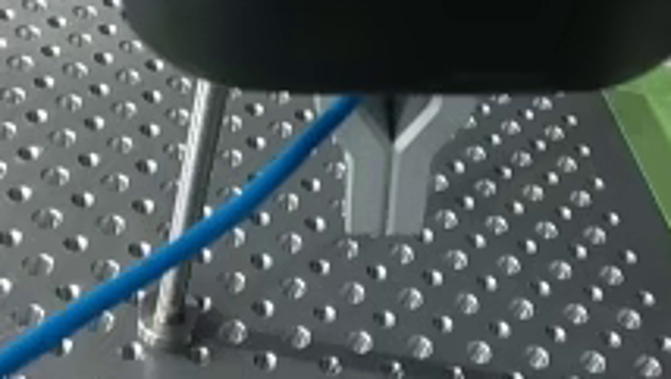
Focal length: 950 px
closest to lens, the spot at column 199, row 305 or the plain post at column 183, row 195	the plain post at column 183, row 195
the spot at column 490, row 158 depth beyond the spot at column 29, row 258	4 inches
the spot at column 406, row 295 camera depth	13 inches
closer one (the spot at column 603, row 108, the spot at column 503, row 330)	the spot at column 503, row 330
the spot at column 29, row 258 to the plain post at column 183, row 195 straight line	3 inches
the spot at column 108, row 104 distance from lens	14 inches
